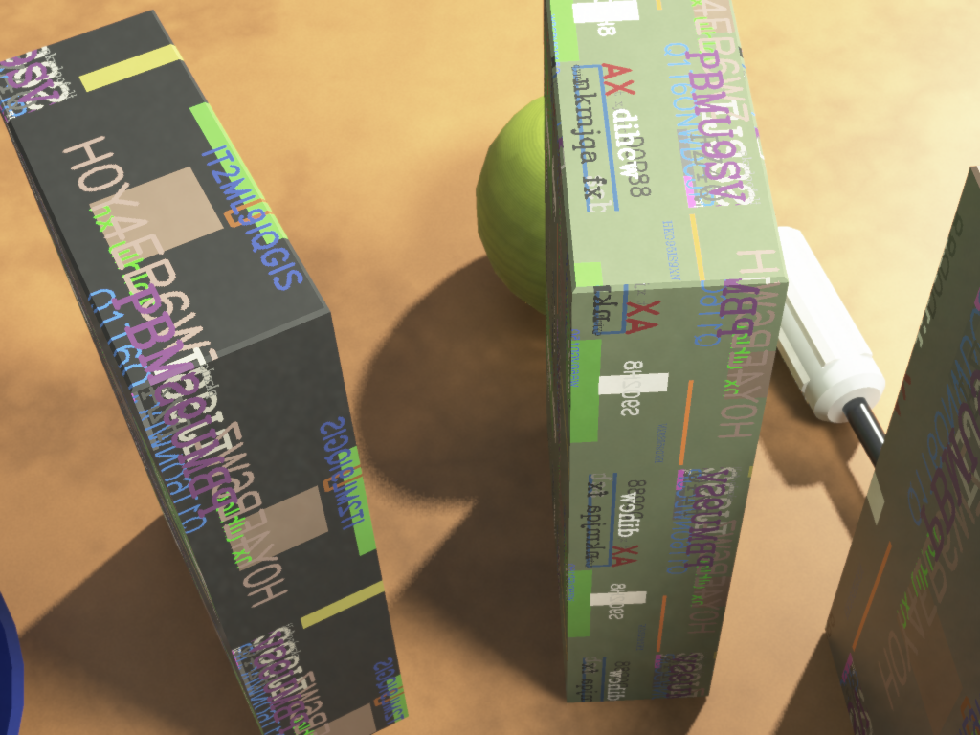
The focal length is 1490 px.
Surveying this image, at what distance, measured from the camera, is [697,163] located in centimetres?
28.7

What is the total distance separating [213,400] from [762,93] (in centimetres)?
33.9

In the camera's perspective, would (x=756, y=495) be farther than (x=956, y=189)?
No

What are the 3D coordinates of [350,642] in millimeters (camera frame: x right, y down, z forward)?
(-34, 67, 364)

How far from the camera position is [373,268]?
510 mm

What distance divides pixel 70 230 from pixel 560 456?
0.138 meters

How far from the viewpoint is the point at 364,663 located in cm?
37.5

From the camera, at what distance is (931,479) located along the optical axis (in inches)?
12.43

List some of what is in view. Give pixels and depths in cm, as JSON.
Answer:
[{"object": "box", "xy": [652, 333], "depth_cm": 28.0}]

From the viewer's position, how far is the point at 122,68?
308mm

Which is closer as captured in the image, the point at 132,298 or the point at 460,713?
the point at 132,298

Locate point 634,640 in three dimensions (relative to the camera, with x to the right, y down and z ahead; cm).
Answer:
(3.7, 7.0, 38.2)

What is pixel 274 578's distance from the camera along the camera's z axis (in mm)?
325

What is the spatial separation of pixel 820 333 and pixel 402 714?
17.0cm

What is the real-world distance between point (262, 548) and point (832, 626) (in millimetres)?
177

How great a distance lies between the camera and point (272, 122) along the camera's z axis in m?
0.554

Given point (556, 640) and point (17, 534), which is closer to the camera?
point (556, 640)

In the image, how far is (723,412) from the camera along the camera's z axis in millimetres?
301
